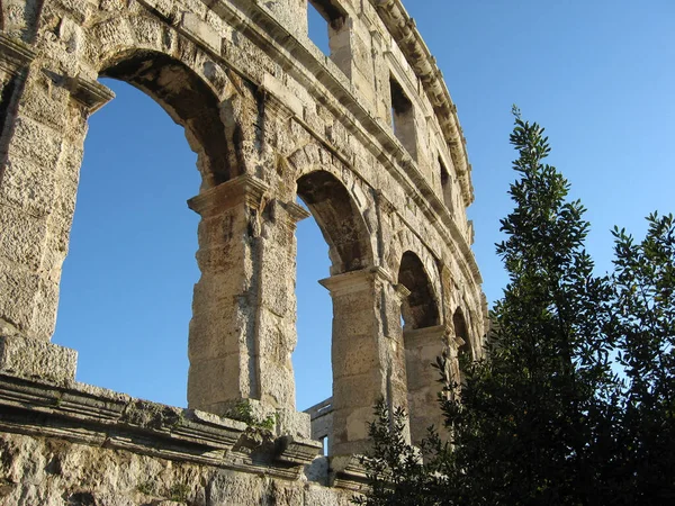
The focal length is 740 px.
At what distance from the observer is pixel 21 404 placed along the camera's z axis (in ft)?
12.1

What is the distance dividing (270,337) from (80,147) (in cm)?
196

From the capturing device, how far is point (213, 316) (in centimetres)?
568

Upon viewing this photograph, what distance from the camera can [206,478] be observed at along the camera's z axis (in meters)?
4.68

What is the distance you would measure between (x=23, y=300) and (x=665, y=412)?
10.9 feet

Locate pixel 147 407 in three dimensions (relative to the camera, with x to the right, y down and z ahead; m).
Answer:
(-1.11, 0.90, 4.30)

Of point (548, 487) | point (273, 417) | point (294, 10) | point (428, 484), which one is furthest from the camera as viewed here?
point (294, 10)

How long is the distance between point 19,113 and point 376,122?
4820mm

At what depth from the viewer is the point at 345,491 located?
5.88m

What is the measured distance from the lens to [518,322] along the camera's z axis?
398 centimetres

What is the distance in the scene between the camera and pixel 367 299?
750 cm

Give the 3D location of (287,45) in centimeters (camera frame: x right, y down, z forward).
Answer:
(-49, -204, 724)

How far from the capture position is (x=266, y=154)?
21.0 feet

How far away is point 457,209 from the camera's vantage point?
518 inches

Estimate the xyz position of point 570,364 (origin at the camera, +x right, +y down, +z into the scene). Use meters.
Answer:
(1.17, 0.56, 3.67)

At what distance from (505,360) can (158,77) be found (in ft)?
12.1

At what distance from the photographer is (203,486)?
464 cm

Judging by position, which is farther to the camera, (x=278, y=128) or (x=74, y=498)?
(x=278, y=128)

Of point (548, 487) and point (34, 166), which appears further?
point (34, 166)

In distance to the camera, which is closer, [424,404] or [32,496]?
[32,496]

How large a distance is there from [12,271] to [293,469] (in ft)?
7.95

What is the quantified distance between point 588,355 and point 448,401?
0.79 metres

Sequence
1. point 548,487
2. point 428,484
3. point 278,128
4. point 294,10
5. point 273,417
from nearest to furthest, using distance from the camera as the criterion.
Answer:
1. point 548,487
2. point 428,484
3. point 273,417
4. point 278,128
5. point 294,10
